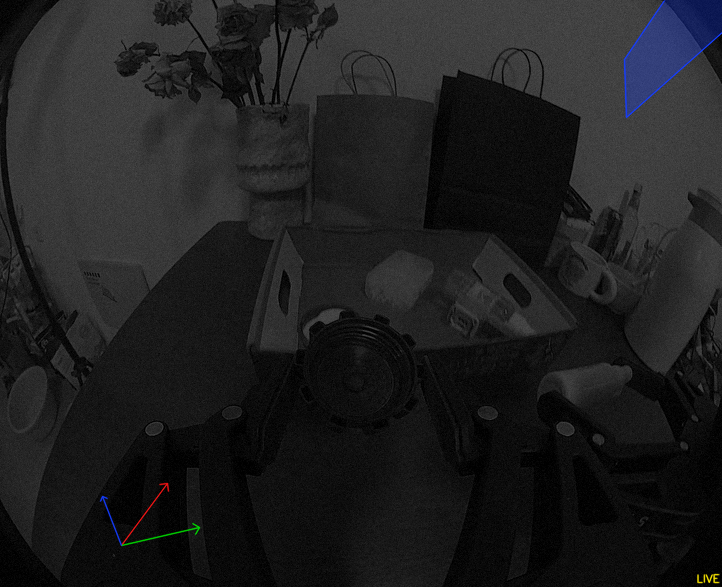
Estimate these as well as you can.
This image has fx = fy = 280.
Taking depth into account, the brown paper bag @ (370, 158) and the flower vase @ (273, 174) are 0.16 metres apart.
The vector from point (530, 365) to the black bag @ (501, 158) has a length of 0.32 metres.
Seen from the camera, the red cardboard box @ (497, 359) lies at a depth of 0.23 metres.
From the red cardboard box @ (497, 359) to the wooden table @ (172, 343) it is 0.34 metres.
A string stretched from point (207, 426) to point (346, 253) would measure 0.35 metres.
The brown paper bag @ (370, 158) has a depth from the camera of 0.43 metres.
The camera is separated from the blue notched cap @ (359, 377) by 0.12 metres.
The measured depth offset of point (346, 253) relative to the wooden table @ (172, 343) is 0.14 metres.
